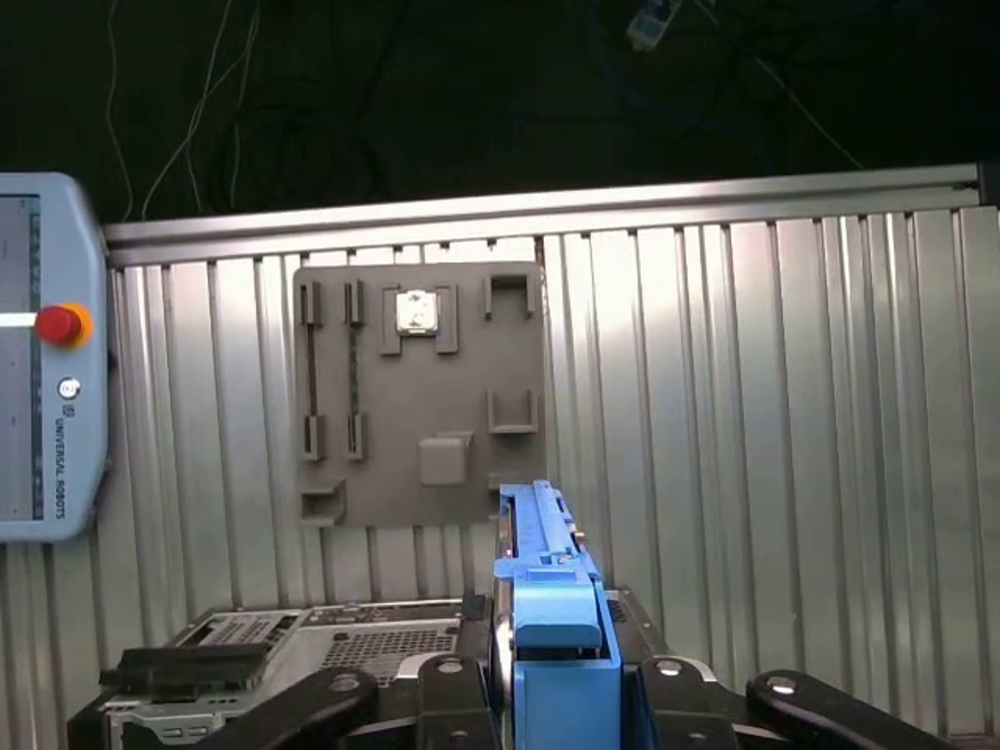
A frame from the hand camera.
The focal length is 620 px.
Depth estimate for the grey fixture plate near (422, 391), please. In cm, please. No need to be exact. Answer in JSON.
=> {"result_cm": 51}
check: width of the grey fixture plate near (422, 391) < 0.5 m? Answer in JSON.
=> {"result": true}
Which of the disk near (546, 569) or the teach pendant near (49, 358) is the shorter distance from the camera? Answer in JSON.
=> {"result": "disk"}
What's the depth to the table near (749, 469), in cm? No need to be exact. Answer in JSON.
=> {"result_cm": 52}
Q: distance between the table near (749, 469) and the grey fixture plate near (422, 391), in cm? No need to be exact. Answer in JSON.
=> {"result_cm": 28}
